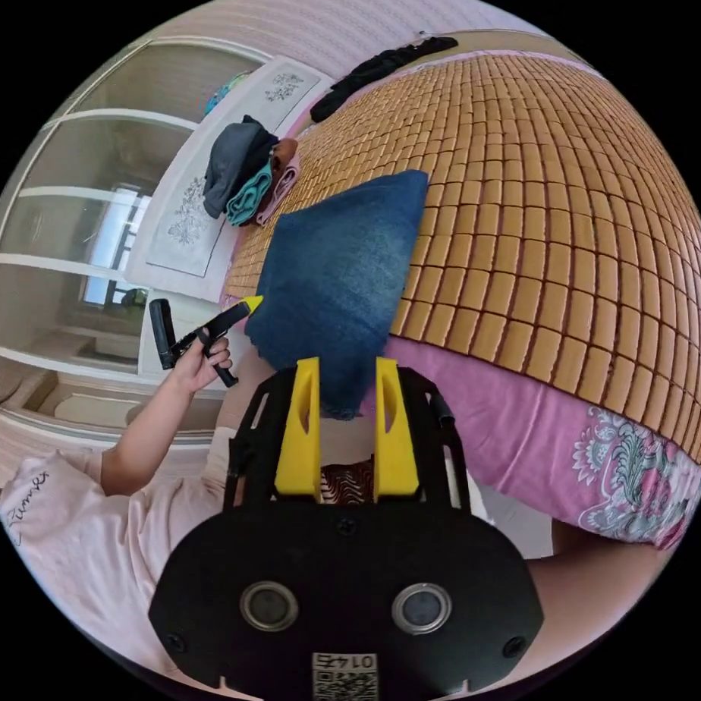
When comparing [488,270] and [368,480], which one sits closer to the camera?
[488,270]

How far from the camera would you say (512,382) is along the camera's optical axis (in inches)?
6.12

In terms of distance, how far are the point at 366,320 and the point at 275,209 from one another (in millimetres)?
716

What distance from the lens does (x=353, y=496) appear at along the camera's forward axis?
363 mm

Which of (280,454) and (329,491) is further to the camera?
(329,491)

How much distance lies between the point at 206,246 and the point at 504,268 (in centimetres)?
134.7

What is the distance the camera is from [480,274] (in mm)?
187

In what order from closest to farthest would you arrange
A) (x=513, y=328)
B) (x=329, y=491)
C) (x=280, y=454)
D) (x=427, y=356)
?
(x=280, y=454) < (x=513, y=328) < (x=427, y=356) < (x=329, y=491)

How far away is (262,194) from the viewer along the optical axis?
1.956ft

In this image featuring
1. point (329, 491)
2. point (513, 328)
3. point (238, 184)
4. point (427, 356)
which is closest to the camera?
point (513, 328)

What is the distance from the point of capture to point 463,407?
18.4 cm

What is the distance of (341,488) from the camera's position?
1.209 ft

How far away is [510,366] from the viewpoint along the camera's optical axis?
157mm

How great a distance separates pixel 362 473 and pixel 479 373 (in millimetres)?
368

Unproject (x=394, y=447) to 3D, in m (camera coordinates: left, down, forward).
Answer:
(-0.015, 0.034, 0.069)

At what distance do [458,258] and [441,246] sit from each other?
2.8 cm

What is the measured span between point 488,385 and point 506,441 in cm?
5.5

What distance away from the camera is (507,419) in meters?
0.154

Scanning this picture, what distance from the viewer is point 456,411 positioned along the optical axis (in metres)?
0.188

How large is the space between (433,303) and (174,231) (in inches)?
53.21

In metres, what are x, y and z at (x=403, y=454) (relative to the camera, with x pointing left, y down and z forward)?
(-0.018, 0.035, 0.066)

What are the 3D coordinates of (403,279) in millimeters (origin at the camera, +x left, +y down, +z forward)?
(-60, -81, 231)

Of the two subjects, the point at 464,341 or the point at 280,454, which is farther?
the point at 464,341
